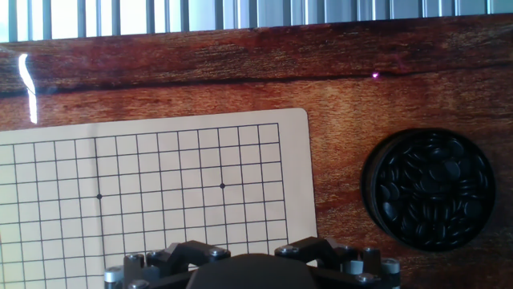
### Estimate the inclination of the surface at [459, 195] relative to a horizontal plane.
approximately 5°

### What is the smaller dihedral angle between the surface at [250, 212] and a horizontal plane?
approximately 0°

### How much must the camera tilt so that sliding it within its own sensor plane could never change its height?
approximately 1°

